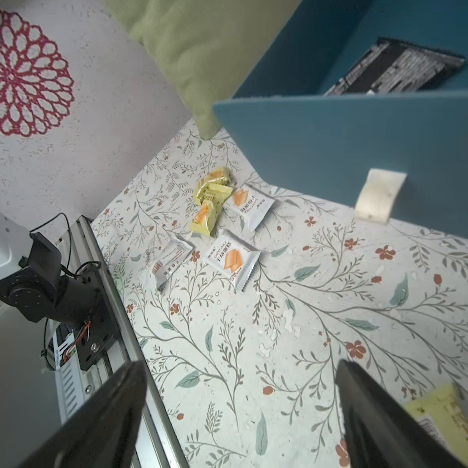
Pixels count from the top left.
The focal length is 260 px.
in-hand camera vertical offset from the gripper's centerline to the lone yellow snack packet near x=452, y=426: down by 103 mm
sideways offset of the lone yellow snack packet near x=452, y=426 from fingertips: right by 144 mm
forward gap from fingertips along the gripper's axis to the lone yellow snack packet near x=452, y=426: 42 mm
